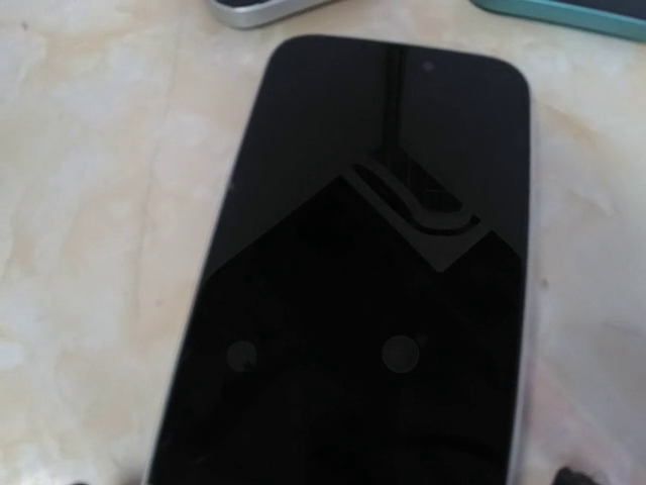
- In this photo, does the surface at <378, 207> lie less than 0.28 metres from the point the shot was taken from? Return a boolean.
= true
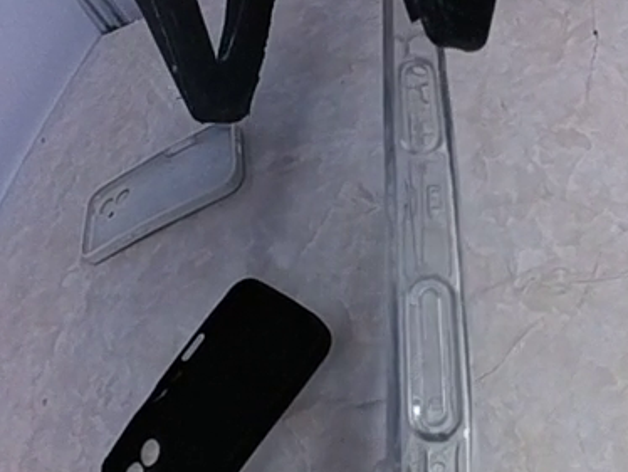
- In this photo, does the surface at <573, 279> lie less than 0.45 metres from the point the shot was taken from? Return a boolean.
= true
